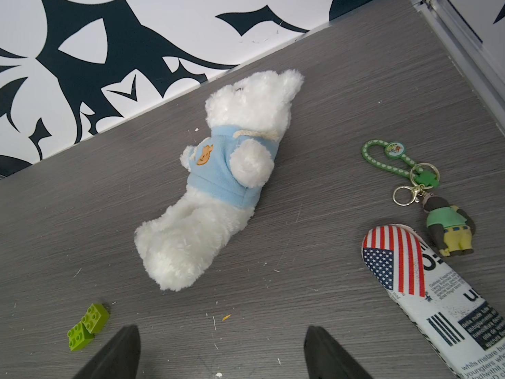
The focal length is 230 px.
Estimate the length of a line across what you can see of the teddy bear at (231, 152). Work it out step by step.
Actual size ≈ 28.2 cm
Edge pixels: (159, 286), (275, 72)
Size in the image = √((275 - 159)² + (286 - 72)²) = 243 px
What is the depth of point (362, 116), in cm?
34.2
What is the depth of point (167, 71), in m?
0.514
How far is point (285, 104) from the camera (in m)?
0.295
